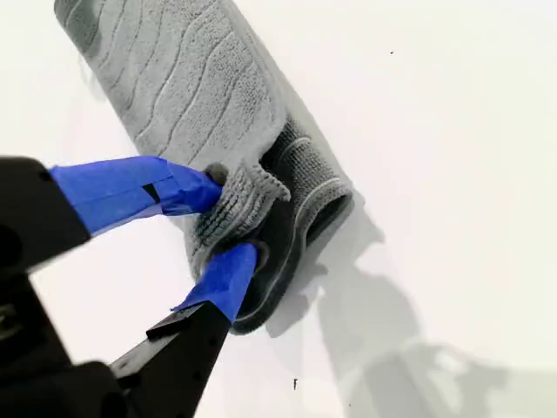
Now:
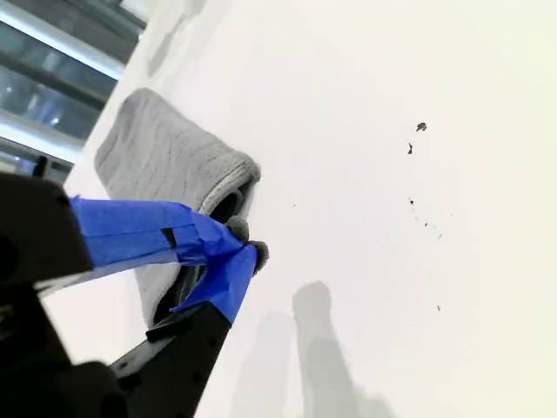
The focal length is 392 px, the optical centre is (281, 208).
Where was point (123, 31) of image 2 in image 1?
out of view
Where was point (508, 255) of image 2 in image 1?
out of view
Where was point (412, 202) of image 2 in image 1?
out of view
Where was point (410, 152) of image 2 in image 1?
out of view
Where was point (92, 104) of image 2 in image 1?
out of view
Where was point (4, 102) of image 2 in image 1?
out of view
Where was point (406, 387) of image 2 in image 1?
out of view
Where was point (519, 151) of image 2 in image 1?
out of view
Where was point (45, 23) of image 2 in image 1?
out of view
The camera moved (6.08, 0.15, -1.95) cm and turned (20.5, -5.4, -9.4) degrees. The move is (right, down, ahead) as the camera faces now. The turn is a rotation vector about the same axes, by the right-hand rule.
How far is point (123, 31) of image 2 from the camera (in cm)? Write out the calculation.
In image 1: out of view, so can't triangulate
Depth by eye ≈ 268.5 cm
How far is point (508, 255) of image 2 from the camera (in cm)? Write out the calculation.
In image 1: out of view, so can't triangulate
Depth by eye ≈ 10.2 cm
